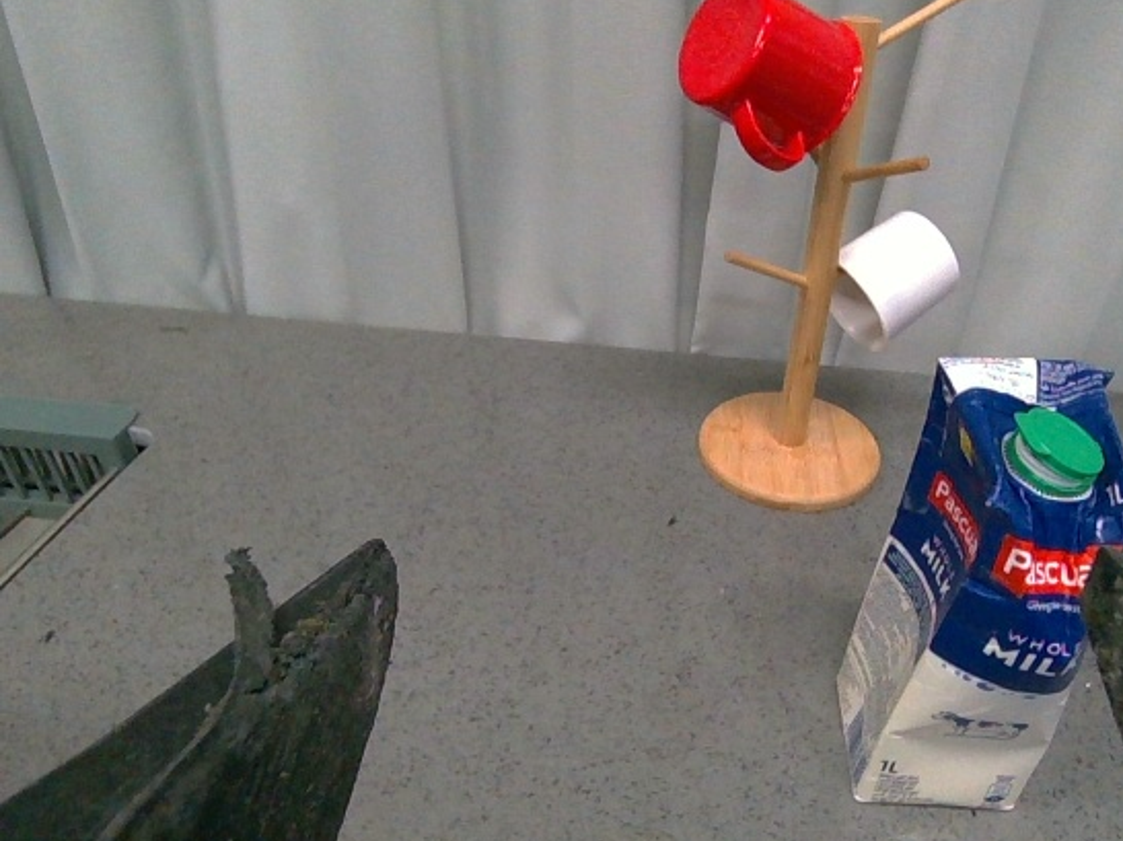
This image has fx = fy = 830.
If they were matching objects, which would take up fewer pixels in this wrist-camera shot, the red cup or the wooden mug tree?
The wooden mug tree.
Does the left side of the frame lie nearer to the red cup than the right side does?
No.
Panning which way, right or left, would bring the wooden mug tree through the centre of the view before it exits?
Right.
